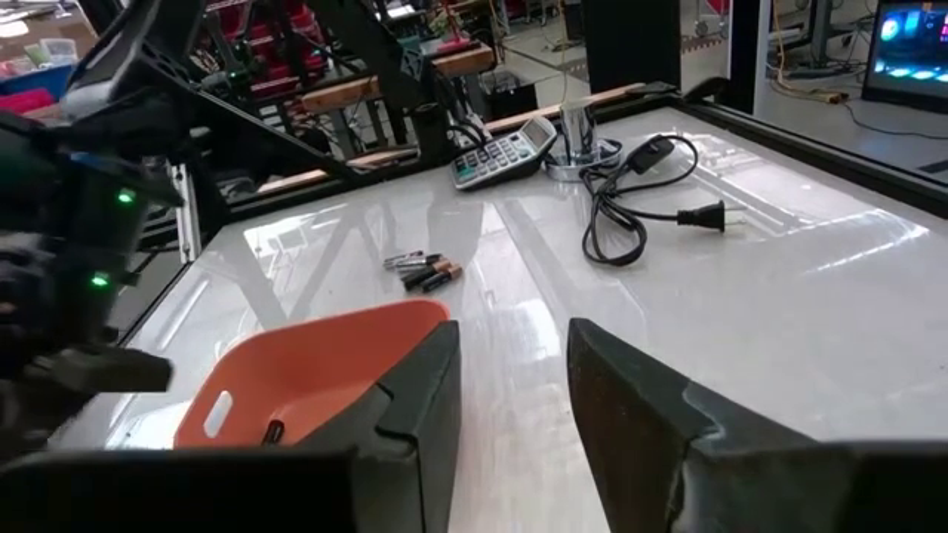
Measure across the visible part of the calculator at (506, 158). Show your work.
Physical span ≈ 13.9 cm
Edge pixels: (455, 185), (555, 134)
Span in pixels = sqrt((555 - 455)^2 + (185 - 134)^2) = 112 px
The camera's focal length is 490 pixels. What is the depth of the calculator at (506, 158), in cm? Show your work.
Distance from the camera = focal length * physical span / span in pixels = 490 * 13.9 / 112 = 60.8 cm
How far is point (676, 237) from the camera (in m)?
0.409
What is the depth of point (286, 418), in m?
0.323
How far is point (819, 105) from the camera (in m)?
2.854
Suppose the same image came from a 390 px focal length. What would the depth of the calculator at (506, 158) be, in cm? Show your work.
Distance from the camera = focal length * physical span / span in pixels = 390 * 13.9 / 112 = 48.4 cm
